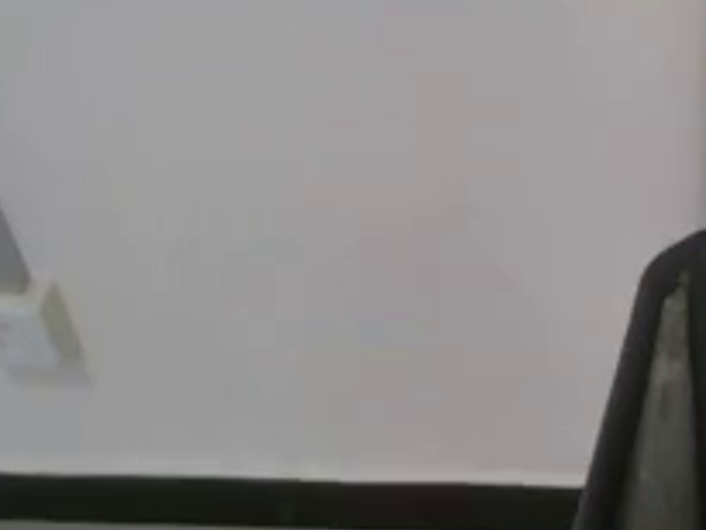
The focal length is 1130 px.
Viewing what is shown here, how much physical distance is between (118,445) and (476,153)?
47.4 centimetres

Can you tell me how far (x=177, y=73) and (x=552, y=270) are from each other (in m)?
0.299

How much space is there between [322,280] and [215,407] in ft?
0.625

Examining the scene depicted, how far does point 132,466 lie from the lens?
1109 millimetres

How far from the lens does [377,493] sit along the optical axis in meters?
1.066

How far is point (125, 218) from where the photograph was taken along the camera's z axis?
916 millimetres

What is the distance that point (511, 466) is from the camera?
40.26 inches

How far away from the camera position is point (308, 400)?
3.325 ft

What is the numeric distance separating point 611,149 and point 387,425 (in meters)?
0.354

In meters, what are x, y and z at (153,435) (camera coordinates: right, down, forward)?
(-0.171, 0.154, 1.080)

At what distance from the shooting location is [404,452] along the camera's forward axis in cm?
103.6

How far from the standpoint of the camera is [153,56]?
819 millimetres

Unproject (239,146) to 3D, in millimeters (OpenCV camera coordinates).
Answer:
(-75, -84, 851)

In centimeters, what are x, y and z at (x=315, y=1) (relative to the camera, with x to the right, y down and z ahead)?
(-2.0, -16.9, 76.5)

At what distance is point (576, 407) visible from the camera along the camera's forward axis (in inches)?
37.55

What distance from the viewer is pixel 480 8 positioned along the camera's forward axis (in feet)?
2.428
